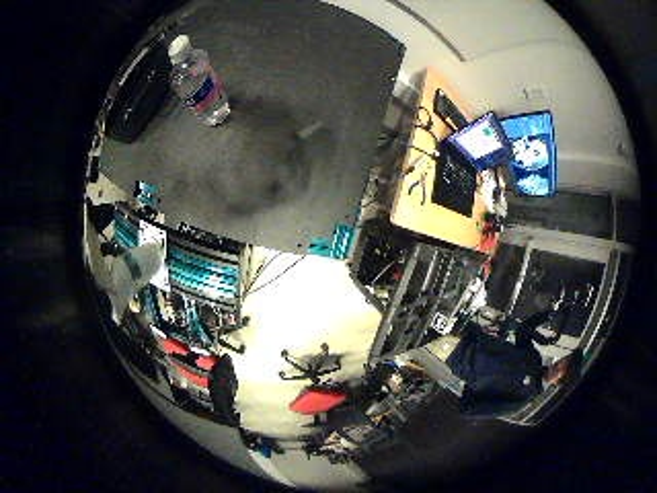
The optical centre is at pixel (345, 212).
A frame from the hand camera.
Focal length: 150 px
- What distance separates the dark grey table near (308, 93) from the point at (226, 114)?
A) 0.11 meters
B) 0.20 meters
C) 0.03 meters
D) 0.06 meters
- B)
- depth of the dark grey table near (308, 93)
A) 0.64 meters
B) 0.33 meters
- B)
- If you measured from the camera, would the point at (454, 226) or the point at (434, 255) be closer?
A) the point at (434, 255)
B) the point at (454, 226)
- A)
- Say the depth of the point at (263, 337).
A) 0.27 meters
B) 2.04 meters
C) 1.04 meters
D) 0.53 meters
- C)
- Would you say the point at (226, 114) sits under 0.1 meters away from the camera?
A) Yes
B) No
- B)
